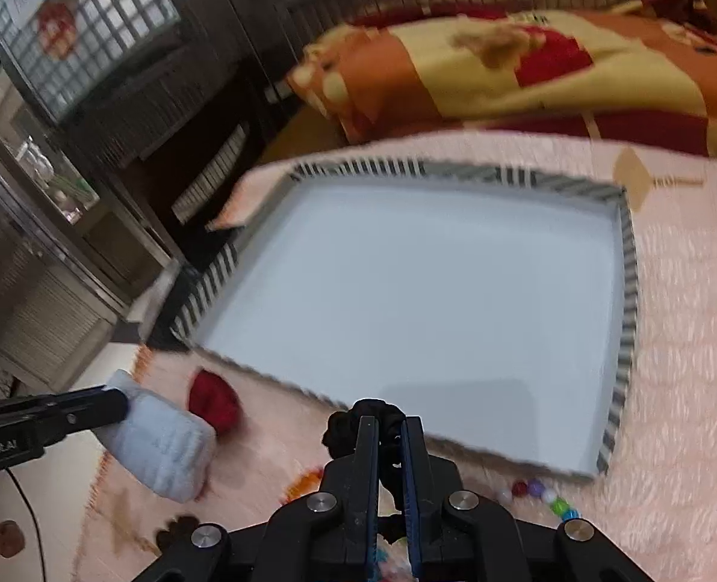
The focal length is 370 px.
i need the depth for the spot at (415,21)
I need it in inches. About 18.4 in
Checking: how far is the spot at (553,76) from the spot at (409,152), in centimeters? About 17.0 cm
